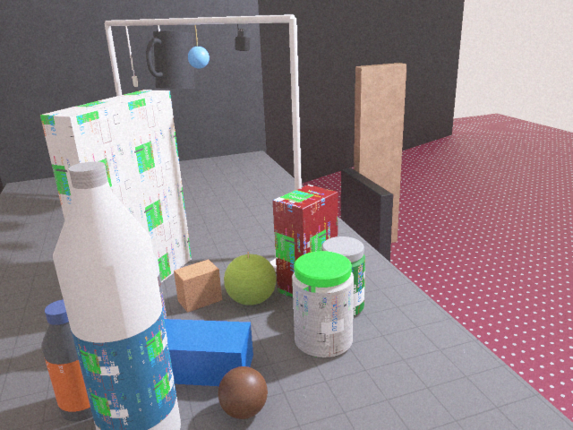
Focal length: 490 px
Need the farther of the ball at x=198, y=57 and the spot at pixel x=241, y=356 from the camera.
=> the ball at x=198, y=57
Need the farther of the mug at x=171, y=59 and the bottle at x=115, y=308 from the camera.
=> the mug
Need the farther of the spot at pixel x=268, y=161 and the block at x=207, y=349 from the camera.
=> the spot at pixel x=268, y=161
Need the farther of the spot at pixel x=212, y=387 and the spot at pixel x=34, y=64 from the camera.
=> the spot at pixel x=34, y=64
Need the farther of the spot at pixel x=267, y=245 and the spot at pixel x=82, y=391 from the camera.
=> the spot at pixel x=267, y=245
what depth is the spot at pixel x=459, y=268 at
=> 270.9 centimeters
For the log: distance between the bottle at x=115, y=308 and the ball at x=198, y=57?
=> 60.3 centimeters
